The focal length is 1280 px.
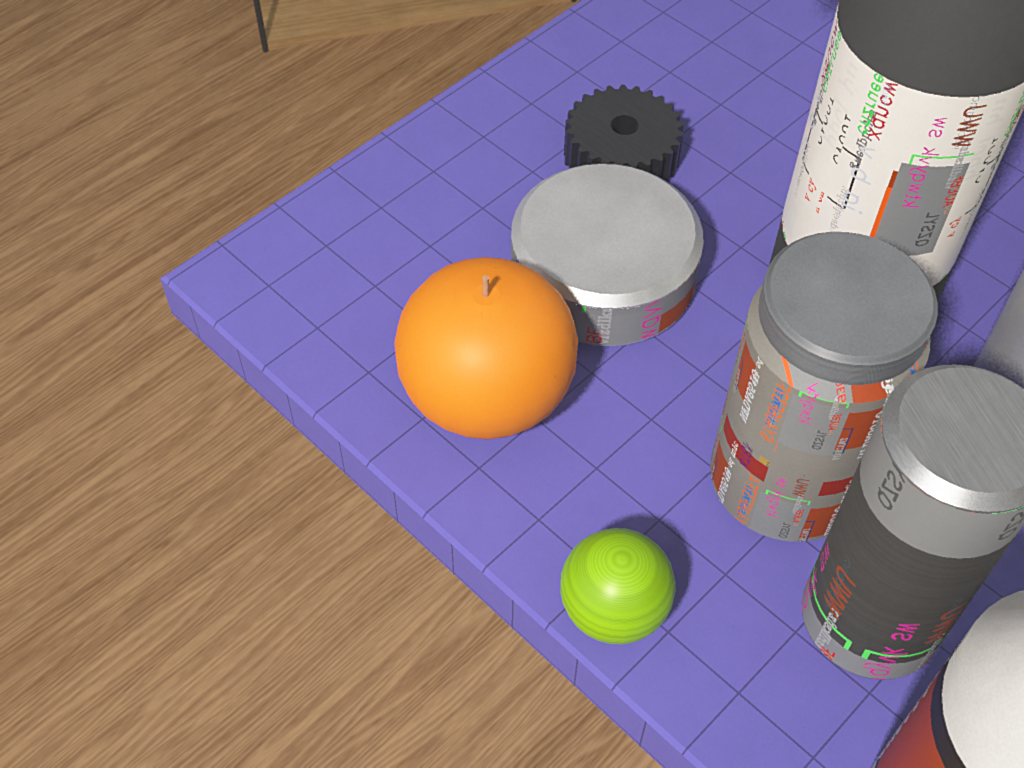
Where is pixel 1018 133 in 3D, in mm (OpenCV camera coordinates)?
(257, -127, 648)

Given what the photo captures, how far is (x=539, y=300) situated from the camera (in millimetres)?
500

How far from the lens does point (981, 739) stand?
1.126 feet

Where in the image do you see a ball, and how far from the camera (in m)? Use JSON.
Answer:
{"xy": [617, 586], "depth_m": 0.455}

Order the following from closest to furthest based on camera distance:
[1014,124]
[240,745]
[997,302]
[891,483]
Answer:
[891,483] < [1014,124] < [997,302] < [240,745]

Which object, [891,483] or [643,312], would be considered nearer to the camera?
[891,483]

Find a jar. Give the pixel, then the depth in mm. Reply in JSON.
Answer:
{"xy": [817, 378], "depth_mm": 426}

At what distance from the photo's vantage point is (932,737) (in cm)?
37.4

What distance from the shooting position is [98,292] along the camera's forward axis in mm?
1800

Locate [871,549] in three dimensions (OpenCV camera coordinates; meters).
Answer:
(0.117, 0.054, 0.414)

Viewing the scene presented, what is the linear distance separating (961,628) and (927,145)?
0.184 m

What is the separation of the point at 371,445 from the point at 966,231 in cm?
26.0

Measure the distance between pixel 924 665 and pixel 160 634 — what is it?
1.184 meters

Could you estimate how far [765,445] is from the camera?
1.517 ft

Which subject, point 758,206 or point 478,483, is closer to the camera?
point 478,483

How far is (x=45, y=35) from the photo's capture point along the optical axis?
2.115 metres

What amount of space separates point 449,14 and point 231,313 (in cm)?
166.7

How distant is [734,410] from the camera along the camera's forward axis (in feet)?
1.552

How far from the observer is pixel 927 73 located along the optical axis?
0.438 metres
